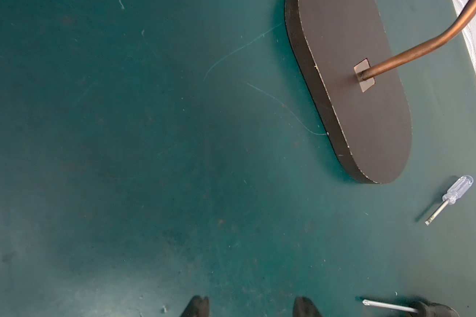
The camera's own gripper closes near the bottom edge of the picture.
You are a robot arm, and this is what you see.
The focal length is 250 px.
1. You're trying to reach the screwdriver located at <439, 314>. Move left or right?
right
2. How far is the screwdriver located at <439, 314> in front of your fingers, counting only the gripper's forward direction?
13.3 centimetres
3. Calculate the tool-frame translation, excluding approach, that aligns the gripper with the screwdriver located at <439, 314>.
right: 23.0 centimetres, then down: 19.2 centimetres
